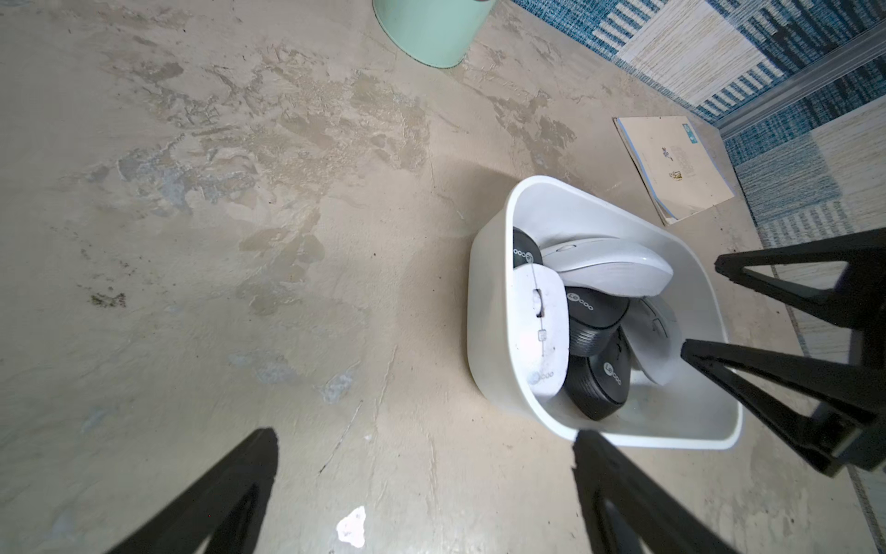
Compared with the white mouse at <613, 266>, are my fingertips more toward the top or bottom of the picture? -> Bottom
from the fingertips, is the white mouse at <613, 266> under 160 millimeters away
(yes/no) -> No
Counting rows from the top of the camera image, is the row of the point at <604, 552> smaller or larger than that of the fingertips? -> Larger
